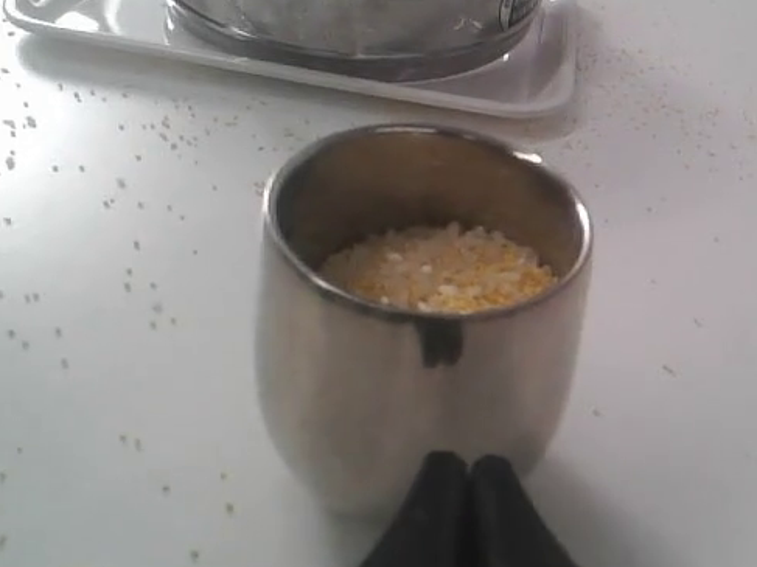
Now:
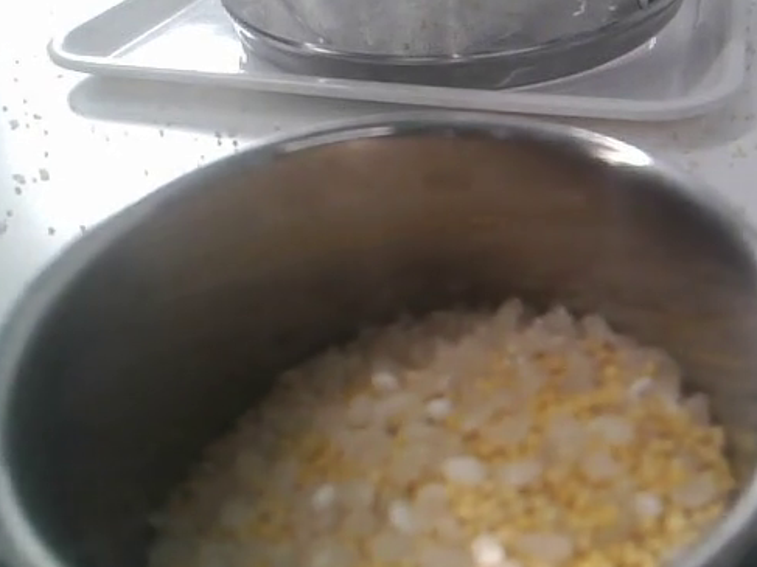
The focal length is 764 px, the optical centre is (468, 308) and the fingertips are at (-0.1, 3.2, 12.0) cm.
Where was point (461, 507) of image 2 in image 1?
[449, 303]
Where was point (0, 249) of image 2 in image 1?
[16, 181]
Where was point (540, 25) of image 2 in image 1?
[425, 37]
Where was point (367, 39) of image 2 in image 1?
[299, 35]
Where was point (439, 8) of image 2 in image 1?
[353, 18]
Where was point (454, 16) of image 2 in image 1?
[363, 25]
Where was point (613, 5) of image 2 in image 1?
[481, 26]
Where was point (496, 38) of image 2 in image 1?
[393, 44]
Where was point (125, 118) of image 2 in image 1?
[84, 79]
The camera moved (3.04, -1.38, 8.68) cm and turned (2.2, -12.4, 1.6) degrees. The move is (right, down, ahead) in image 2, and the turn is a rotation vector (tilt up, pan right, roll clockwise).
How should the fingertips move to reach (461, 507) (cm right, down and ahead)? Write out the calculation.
In image 1: (449, 303)
Lens distortion: small
With the camera's turn undone = (449, 303) rotated by (-2.2, 12.4, -1.6) degrees = (616, 331)
Shift in y = 331 − 507 = -176 px
Pixels from centre = 331 − 308 = 23 px
Depth = (focal length × move down − pixels from centre × move ahead) / shift = (764 × (-1.38) − 23 × 8.68) / (-176) = (-1054.32 − 199.64) / (-176) = -1253.96 / (-176) = 7.1 cm
Right of the camera = (x − centre x) × depth / focal length = (461 − 468) × 7.1 / 764 = -0.1 cm
Down from the camera = (y − centre y) × depth / focal length = (507 − 308) × 7.1 / 764 = 1.8 cm
From the fingertips = (right, down, depth) − fingertips = (-0.1, 1.8, 7.1) − (-0.1, 3.2, 12.0) = (0.0, -1.4, -4.9) cm
Between the fingers? no
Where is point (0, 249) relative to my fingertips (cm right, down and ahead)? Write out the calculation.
In image 1: (16, 181)
Lens distortion: small
With the camera's turn undone = (16, 181) rotated by (-2.2, 12.4, -1.6) degrees = (216, 231)
Shift in x = 216 − 0 = 216 px
Pixels from centre = 216 − 468 = -252 px
Depth = (focal length × move right − pixels from centre × move ahead) / shift = (764 × 3.04 − (-252) × 8.68) / 216 = (2322.56 − (-2187.36)) / 216 = 4509.92 / 216 = 20.9 cm
Right of the camera ≈ -12.6 cm
Down from the camera ≈ -1.6 cm
From the fingertips = (right, down, depth) − fingertips = (-12.6, -1.6, 20.9) − (-0.1, 3.2, 12.0) = (-12.5, -4.8, 8.9) cm
Between the fingers? no
